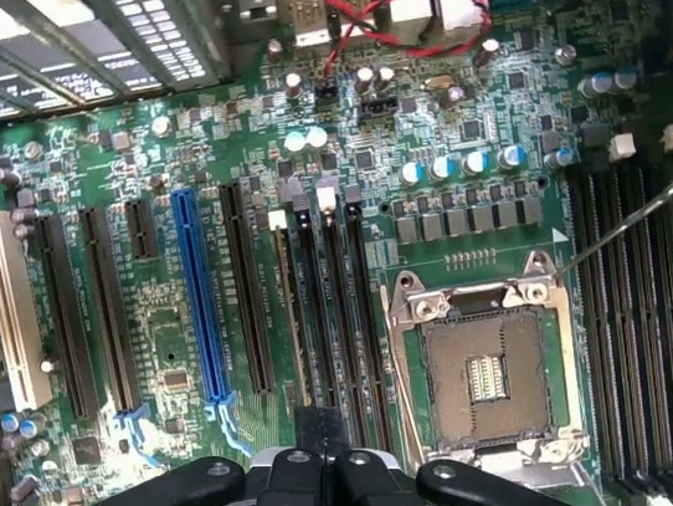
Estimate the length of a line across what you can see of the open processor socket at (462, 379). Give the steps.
True size ~ 7.6 cm
Edge pixels: (399, 388), (574, 364)
Apparent size = sqrt((574 - 399)**2 + (388 - 364)**2) = 177 px
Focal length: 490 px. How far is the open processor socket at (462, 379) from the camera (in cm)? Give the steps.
Distance from the camera = focal length * true size / apparent size = 490 * 7.6 / 177 = 21.0 cm
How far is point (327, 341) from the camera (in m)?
0.209
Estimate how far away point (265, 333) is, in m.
0.209
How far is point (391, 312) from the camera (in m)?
0.208
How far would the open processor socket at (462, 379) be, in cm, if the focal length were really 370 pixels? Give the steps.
Distance from the camera = focal length * true size / apparent size = 370 * 7.6 / 177 = 15.9 cm
